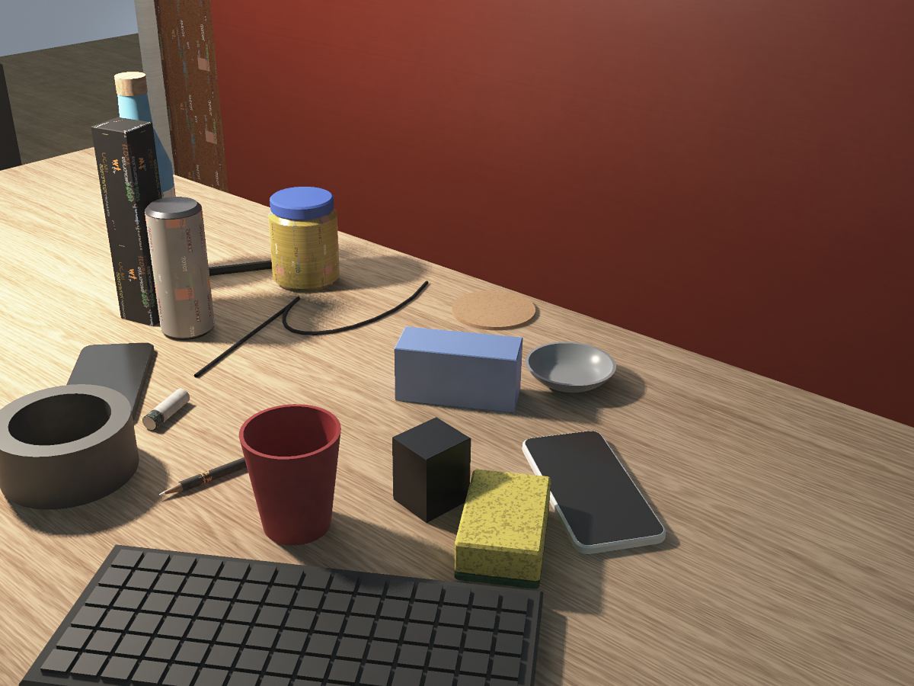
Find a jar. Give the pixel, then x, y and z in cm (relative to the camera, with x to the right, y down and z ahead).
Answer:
[304, 238], at (-16.3, -11.1, 108.0)

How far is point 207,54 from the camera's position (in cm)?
270.1

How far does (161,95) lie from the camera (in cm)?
277.9

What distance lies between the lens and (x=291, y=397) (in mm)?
916

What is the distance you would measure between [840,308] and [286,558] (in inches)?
29.20

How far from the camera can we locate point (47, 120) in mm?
4162

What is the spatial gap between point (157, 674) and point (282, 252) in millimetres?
573

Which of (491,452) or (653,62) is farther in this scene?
(653,62)

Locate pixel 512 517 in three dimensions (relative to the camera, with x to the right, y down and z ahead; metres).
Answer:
(0.039, 0.123, 0.713)

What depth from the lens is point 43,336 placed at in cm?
101.3

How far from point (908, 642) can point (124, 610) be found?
0.505 metres

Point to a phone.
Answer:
(593, 493)

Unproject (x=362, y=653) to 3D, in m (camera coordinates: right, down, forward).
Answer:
(-0.058, 0.189, 0.618)

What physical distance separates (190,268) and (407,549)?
1.298 feet

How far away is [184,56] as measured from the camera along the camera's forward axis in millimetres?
2765

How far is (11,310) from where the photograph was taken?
1063 mm

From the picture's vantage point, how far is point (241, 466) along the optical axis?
2.661ft

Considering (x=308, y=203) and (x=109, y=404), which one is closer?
(x=109, y=404)

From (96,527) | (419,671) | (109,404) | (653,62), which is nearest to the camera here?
(419,671)
